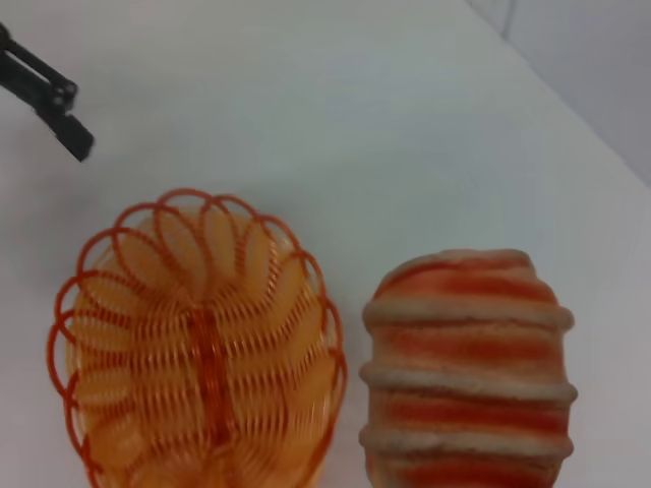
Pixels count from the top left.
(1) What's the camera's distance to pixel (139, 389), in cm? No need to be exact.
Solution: The depth is 32 centimetres.
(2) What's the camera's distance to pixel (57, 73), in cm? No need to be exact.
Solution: The depth is 30 centimetres.
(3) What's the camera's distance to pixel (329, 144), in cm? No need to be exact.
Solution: The depth is 44 centimetres.
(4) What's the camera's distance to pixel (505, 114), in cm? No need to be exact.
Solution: The depth is 45 centimetres.
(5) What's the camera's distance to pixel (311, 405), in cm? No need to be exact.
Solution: The depth is 30 centimetres.
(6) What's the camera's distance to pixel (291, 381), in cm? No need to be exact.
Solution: The depth is 32 centimetres.
